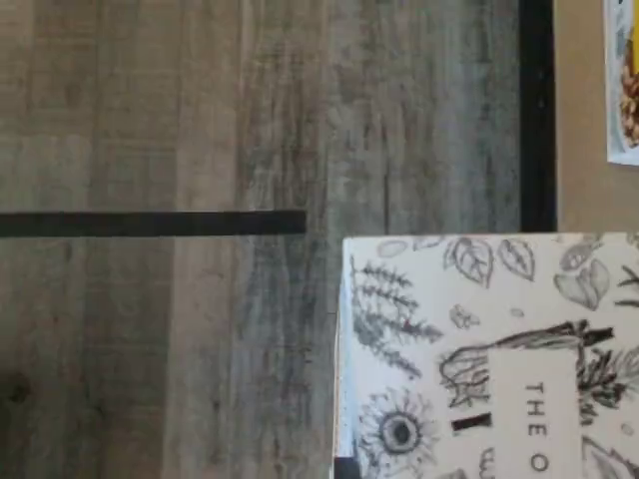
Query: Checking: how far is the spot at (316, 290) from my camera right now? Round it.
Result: ~46 centimetres
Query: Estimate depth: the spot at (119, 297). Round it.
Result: ~46 centimetres
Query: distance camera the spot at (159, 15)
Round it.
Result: ~49 centimetres
